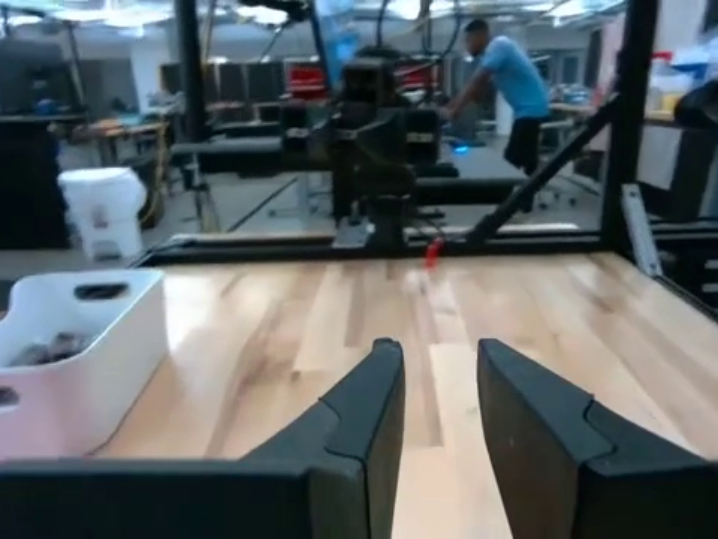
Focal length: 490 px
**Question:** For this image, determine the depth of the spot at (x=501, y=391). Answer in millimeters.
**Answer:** approximately 85 millimeters

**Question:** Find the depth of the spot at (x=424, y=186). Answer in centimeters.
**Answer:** approximately 105.3 centimeters

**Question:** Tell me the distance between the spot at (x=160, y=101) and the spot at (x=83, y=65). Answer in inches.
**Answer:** approximately 24.1 inches

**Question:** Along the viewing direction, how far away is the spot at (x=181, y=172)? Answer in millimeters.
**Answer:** approximately 1162 millimeters

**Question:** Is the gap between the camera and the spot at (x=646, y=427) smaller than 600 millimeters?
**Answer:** yes

